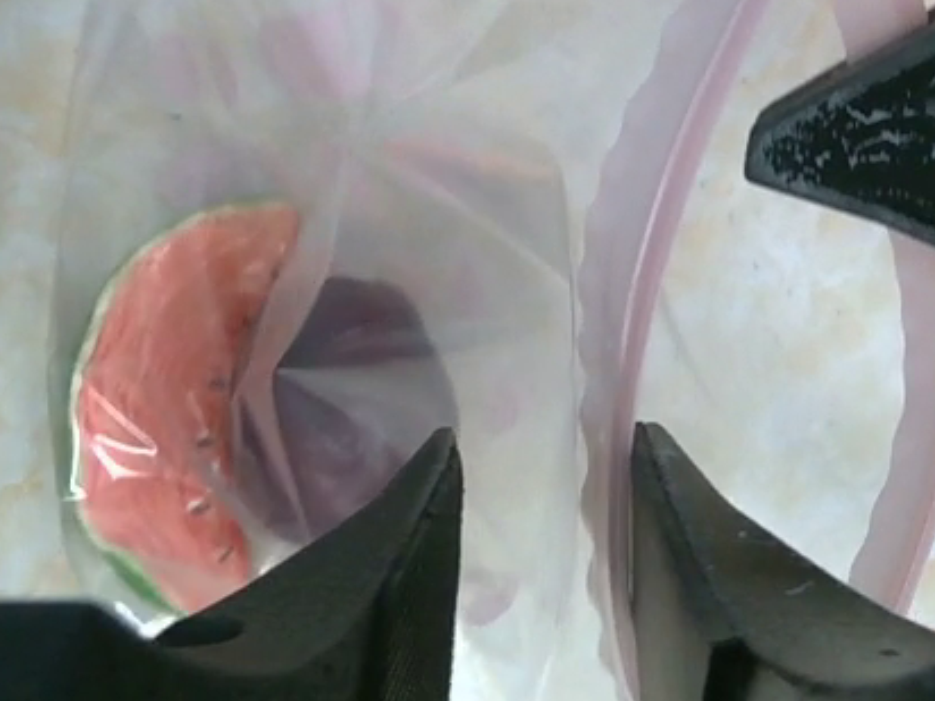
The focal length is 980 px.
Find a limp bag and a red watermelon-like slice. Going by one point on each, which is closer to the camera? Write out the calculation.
Limp bag: pixel (396, 110), depth ≈ 39.0 cm
Red watermelon-like slice: pixel (182, 302), depth ≈ 34.2 cm
Compare the depths: 34.2 < 39.0
Closer: red watermelon-like slice
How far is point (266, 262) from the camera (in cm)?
36.2
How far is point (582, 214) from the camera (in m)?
0.402
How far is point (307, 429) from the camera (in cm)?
36.4
